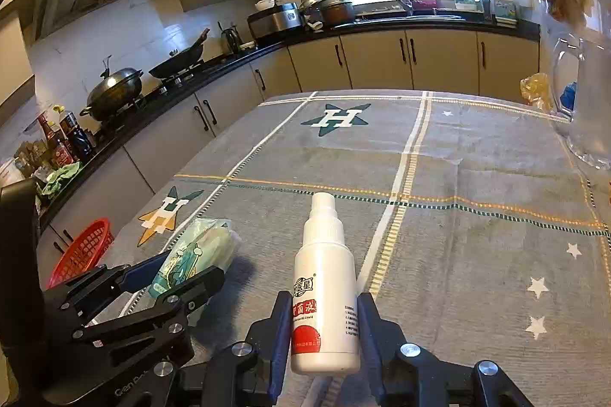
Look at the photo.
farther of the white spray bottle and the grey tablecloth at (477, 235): grey tablecloth
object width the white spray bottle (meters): 0.029
